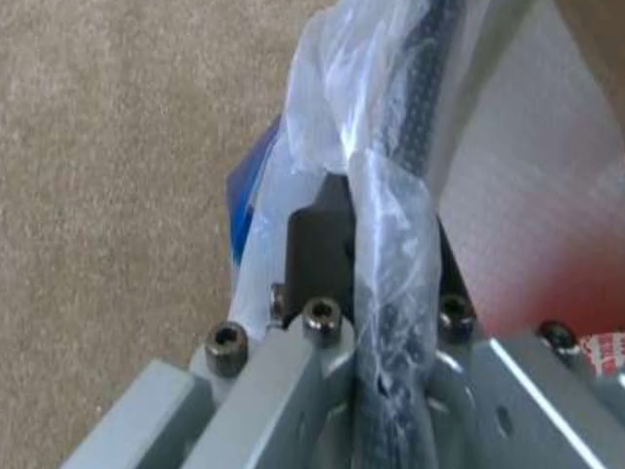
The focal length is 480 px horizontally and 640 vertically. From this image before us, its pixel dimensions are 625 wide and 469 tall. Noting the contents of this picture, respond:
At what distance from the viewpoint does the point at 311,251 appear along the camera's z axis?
0.113 metres

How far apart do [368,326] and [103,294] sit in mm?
361

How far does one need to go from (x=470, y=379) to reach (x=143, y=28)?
0.459 metres

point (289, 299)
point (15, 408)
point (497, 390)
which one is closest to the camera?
point (497, 390)

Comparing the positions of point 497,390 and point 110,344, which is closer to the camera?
point 497,390

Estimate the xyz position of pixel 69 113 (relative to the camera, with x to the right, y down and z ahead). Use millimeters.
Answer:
(-221, -83, 427)

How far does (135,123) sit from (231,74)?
3.97 inches

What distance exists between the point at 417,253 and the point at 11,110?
0.439m

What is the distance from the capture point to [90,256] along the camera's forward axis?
40.6 cm

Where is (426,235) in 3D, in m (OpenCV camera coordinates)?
(0.024, 0.000, 0.099)

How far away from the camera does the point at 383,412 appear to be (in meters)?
0.090

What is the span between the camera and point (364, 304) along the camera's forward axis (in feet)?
0.315

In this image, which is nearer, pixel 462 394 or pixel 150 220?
pixel 462 394

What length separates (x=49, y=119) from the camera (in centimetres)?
42.2

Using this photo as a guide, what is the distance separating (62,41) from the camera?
17.38 inches

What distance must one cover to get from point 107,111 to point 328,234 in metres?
0.384

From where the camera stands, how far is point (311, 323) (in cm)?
9.2

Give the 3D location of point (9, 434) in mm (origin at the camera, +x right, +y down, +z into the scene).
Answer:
(-234, 115, 368)

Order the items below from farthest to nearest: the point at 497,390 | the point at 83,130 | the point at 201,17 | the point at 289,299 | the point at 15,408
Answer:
the point at 201,17, the point at 83,130, the point at 15,408, the point at 289,299, the point at 497,390

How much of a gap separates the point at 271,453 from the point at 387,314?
0.107 feet

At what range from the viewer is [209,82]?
18.47 inches

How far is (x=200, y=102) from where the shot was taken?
461mm
